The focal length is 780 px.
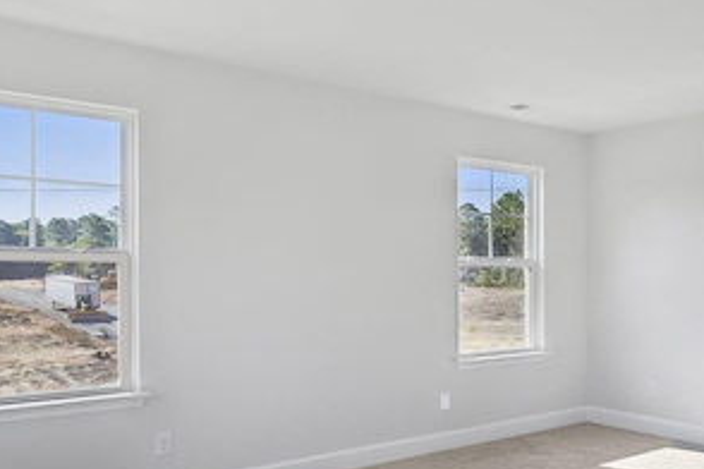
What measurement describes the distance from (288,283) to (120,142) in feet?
3.94

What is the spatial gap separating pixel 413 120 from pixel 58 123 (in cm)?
223

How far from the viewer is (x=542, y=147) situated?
20.1 feet

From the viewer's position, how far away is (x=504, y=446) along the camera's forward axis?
5474 mm

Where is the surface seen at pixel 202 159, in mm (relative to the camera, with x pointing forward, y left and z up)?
(4600, 799, 408)

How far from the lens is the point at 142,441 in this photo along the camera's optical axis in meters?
4.33

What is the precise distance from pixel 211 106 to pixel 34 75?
89 centimetres

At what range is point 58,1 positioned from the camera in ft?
12.5

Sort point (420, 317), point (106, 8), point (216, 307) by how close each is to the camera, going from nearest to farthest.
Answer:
point (106, 8) < point (216, 307) < point (420, 317)

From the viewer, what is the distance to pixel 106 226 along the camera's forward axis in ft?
14.3

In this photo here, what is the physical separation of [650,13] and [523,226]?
2.81 meters

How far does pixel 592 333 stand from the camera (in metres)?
6.27

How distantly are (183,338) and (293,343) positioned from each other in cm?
68

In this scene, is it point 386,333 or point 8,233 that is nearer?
point 8,233

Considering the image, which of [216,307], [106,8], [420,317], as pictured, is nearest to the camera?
[106,8]

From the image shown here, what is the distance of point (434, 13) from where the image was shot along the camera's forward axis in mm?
3693

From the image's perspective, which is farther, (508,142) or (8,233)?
(508,142)

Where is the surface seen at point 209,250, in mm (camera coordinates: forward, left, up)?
(4587, 767, -98)

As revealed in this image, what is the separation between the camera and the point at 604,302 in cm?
616

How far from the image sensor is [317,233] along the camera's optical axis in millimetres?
4986

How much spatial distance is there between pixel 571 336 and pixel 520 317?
507 mm

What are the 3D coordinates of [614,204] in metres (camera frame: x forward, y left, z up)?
(6.10, -2.13, 0.25)

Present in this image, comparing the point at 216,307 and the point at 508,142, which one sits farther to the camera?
the point at 508,142
